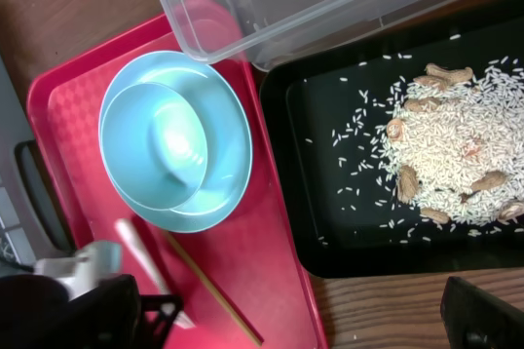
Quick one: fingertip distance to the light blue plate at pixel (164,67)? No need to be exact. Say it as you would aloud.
twenty-nine centimetres
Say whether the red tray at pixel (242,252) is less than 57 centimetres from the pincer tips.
yes
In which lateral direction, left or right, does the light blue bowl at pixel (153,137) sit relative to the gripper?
left
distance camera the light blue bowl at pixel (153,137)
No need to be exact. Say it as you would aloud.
thirty-four centimetres
